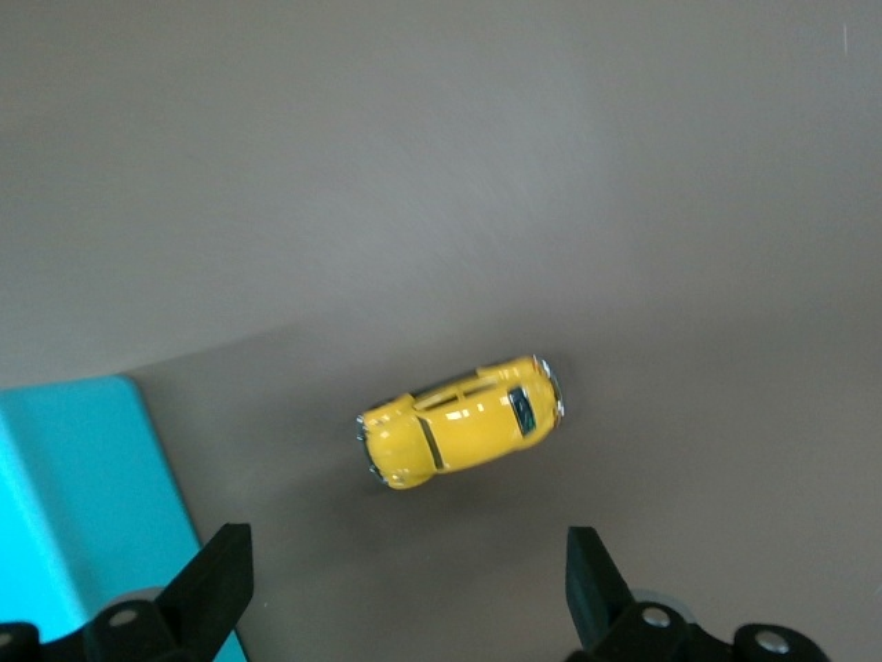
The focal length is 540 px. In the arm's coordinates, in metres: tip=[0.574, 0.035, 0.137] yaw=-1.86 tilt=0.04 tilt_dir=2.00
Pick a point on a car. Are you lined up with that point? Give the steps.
Car: at (459, 422)
Where the gripper would land: (430, 438)
Gap right in the picture ≈ 0.014 m
Gap up in the picture ≈ 0.008 m
Picture right, in the arm's axes = (cos(yaw), sin(yaw)) = (cos(-1.86), sin(-1.86)) = (-0.285, -0.958)
Picture up, in the arm's axes = (-sin(yaw), cos(yaw)) = (0.958, -0.285)
Move = gap right × picture right + gap up × picture up = 0.014 × (-0.285, -0.958) + 0.008 × (0.958, -0.285) = (0.004, -0.016) m
Target = tip + move = (0.574, 0.035) + (0.004, -0.016) = (0.578, 0.019) m
Length of the move = √(0.004² + (-0.016)²) = 0.016 m
Lined up (within 0.02 m)? 0.016 < 0.02, so yes
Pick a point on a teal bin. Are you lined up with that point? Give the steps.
Teal bin: at (77, 495)
Where the gripper would land: (430, 438)
Gap right in the picture ≈ -0.152 m
Gap up in the picture ≈ -0.012 m
Picture right, in the arm's axes = (cos(yaw), sin(yaw)) = (cos(-1.86), sin(-1.86)) = (-0.285, -0.958)
Picture up, in the arm's axes = (-sin(yaw), cos(yaw)) = (0.958, -0.285)
Move = gap right × picture right + gap up × picture up = -0.152 × (-0.285, -0.958) + (-0.012) × (0.958, -0.285) = (0.032, 0.149) m
Target = tip + move = (0.574, 0.035) + (0.032, 0.149) = (0.606, 0.184) m
Length of the move = √(0.032² + 0.149²) = 0.152 m
Lined up (within 0.02 m)? 0.152 ≥ 0.02, so no
